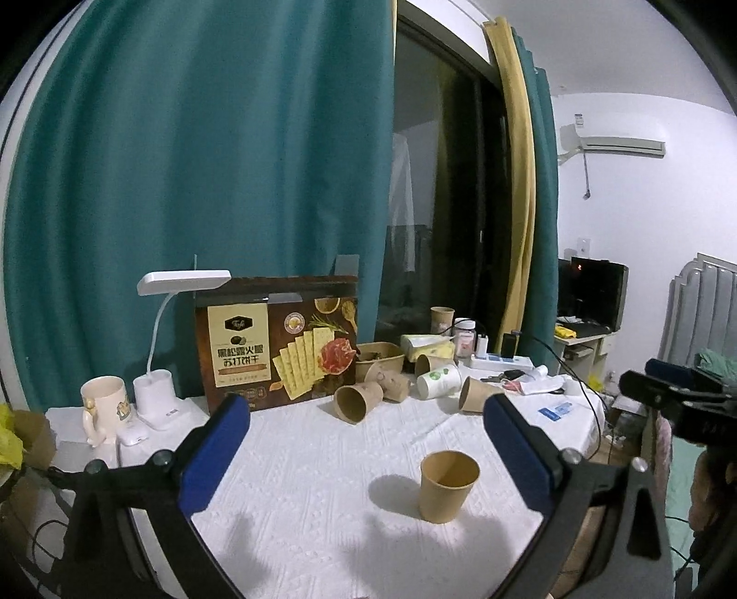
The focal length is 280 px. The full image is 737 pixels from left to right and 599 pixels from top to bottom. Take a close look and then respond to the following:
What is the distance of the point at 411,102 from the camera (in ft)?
4.321

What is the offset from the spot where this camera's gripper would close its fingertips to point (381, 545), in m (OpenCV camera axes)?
(0.019, 0.234, 0.118)

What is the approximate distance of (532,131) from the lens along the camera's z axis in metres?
0.980

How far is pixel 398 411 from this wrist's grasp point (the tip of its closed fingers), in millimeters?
467

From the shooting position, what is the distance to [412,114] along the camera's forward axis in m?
1.344

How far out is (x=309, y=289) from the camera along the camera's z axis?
544 millimetres

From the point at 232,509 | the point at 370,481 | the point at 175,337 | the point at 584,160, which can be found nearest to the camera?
the point at 232,509

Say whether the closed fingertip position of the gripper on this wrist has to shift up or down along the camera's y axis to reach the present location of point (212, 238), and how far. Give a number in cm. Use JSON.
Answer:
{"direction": "up", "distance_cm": 19.0}

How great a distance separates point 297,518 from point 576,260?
7.182 feet

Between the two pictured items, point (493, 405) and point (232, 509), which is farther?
point (232, 509)

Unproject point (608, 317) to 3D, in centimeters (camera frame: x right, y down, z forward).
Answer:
(162.0, 2.2, 136.8)

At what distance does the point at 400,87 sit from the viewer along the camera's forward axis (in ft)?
4.191

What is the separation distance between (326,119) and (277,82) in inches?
6.25

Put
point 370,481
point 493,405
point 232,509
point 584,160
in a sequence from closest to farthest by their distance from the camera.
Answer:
1. point 493,405
2. point 232,509
3. point 370,481
4. point 584,160

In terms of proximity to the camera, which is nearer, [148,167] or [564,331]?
[148,167]

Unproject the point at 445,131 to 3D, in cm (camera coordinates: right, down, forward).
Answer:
(45.8, -104.9, 133.6)

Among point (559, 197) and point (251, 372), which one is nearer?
point (251, 372)

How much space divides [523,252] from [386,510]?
1.177 m

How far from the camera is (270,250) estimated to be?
60.4 centimetres

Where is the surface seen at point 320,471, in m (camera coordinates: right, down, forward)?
(-0.067, 0.236, 0.377)

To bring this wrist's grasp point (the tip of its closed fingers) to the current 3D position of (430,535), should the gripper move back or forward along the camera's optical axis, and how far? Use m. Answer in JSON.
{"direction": "forward", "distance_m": 0.130}

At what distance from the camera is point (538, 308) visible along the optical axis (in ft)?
3.698

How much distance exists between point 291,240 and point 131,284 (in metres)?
0.388

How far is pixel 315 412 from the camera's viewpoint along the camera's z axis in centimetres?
54.6

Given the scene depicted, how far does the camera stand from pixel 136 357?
44.7cm

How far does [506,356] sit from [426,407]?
1.198ft

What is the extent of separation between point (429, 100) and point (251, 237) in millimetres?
1502
